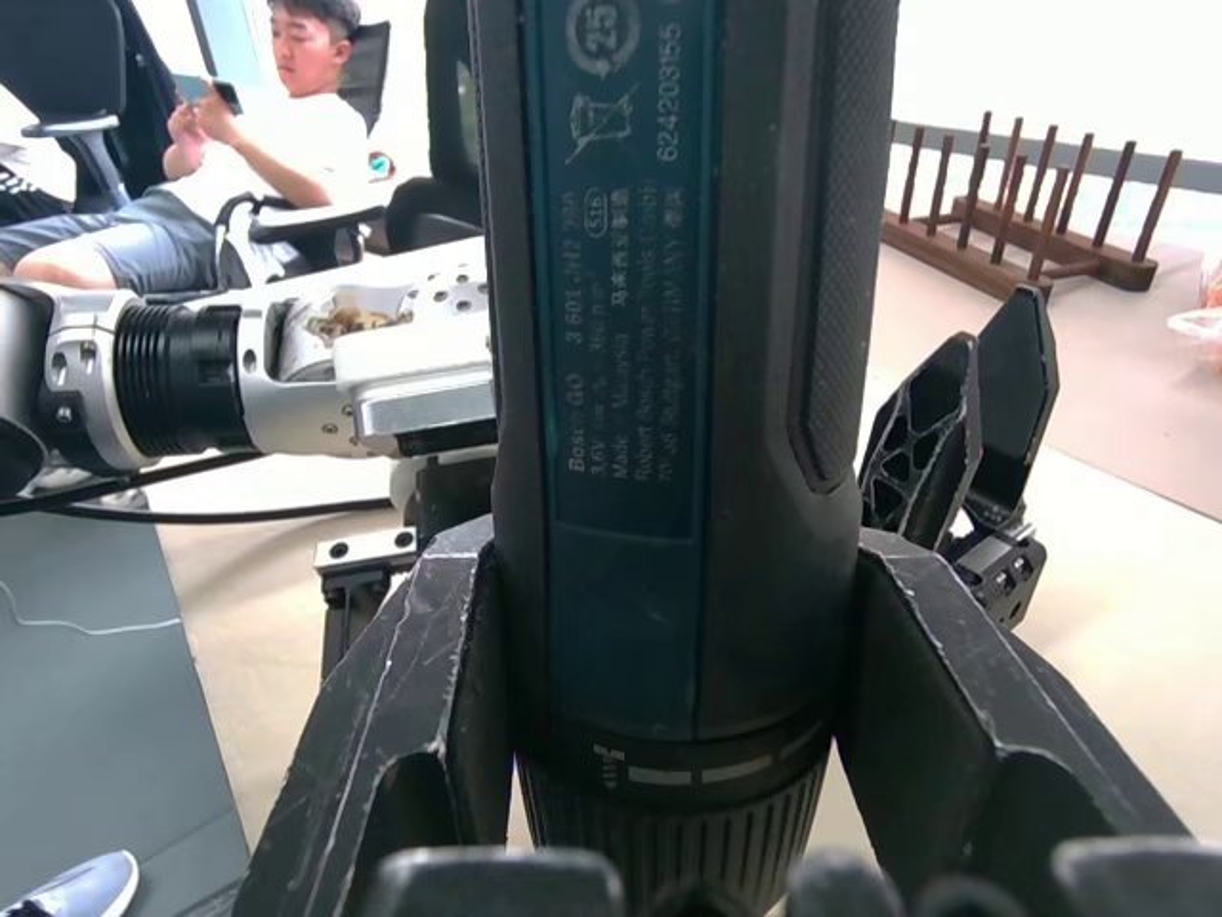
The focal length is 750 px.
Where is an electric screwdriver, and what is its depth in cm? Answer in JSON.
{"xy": [684, 151], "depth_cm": 5.9}
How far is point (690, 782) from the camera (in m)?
0.074
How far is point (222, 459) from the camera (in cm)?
30.5
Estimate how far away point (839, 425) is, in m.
0.067
